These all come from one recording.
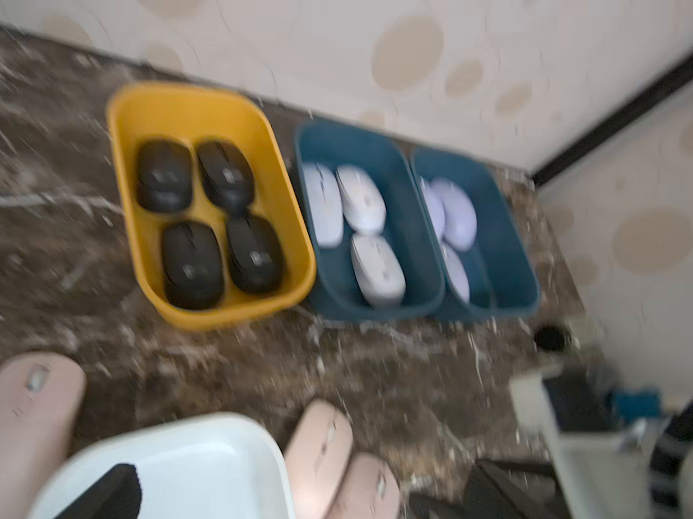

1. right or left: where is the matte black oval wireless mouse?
left
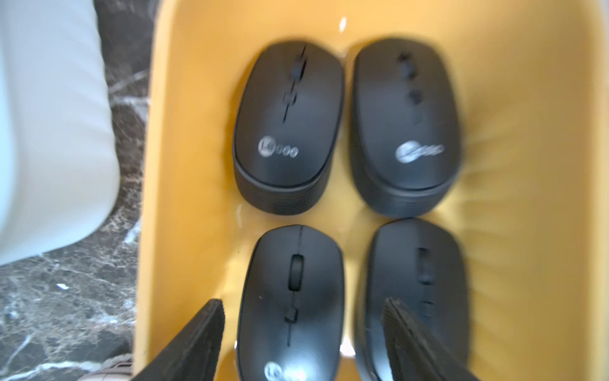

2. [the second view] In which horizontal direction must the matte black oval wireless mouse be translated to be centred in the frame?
left
